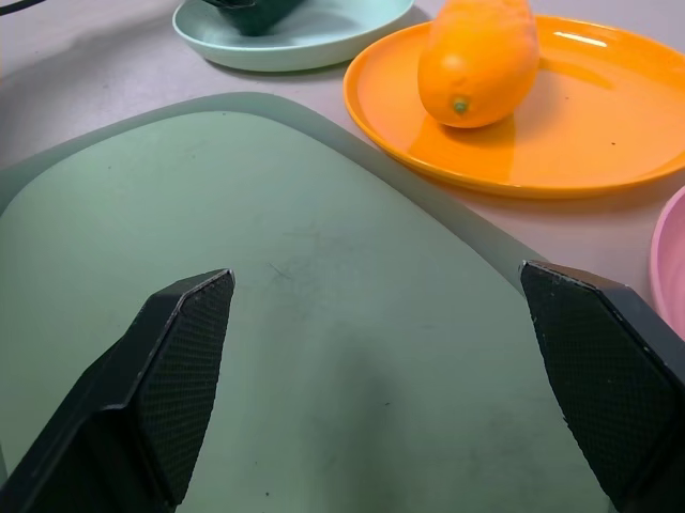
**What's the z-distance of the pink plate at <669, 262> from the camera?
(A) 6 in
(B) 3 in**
(A)

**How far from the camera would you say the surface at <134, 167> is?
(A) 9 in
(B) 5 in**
(A)

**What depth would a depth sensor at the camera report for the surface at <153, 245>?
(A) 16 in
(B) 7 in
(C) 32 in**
(B)

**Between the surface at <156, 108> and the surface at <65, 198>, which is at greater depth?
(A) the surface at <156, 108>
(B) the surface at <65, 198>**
(A)

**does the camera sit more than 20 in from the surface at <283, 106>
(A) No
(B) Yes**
(A)

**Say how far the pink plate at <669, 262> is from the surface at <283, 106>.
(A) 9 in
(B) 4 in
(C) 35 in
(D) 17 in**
(A)

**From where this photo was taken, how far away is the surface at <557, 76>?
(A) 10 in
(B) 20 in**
(A)

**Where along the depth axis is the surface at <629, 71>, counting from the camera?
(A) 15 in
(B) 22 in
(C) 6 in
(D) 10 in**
(D)

